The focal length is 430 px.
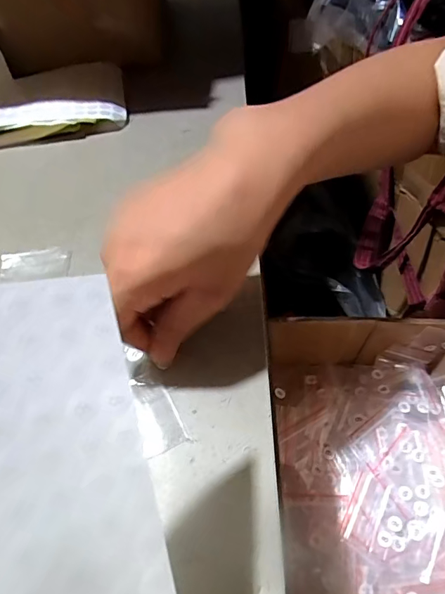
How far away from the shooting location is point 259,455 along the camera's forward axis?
0.724ft

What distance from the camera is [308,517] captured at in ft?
1.004

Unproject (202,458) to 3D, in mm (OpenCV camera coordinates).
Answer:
(-10, 88, 224)

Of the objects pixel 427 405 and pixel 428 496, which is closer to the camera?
pixel 428 496

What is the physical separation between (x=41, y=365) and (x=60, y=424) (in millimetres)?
19

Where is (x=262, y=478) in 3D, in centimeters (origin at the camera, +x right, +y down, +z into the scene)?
(2.2, 9.5, 21.3)

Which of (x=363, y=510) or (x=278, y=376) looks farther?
(x=278, y=376)

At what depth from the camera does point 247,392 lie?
24.4cm

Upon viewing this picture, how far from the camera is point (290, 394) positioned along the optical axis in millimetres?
368

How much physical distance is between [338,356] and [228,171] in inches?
9.58

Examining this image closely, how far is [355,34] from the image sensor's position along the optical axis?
0.571 meters

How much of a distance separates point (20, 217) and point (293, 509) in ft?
1.055

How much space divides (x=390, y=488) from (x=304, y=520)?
0.233 feet

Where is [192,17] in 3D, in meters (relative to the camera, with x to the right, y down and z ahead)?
(-0.041, -0.428, 0.704)

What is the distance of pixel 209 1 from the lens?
0.684 metres

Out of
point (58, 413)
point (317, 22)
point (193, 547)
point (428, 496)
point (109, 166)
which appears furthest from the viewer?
point (317, 22)

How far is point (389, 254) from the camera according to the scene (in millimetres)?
618

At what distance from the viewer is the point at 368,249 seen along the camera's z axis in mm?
709

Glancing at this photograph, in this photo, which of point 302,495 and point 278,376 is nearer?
point 302,495

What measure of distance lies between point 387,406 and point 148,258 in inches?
9.88

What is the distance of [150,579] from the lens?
0.437ft

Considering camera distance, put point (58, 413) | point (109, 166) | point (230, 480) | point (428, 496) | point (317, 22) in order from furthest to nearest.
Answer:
1. point (317, 22)
2. point (109, 166)
3. point (428, 496)
4. point (230, 480)
5. point (58, 413)

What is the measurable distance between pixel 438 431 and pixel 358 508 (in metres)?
0.093
